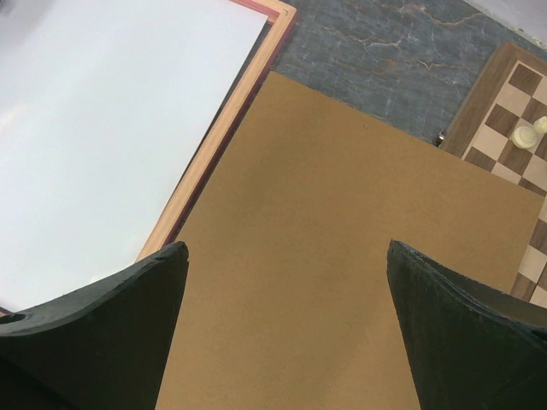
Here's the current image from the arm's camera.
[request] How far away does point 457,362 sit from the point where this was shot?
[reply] ~86 millimetres
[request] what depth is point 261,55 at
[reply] ~404 millimetres
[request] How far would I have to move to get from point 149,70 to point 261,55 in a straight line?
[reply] ~124 millimetres
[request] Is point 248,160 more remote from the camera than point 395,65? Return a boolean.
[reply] false
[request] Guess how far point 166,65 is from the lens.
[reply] ~413 millimetres
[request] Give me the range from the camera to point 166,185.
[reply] ~378 millimetres
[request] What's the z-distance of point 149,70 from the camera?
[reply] ~411 millimetres
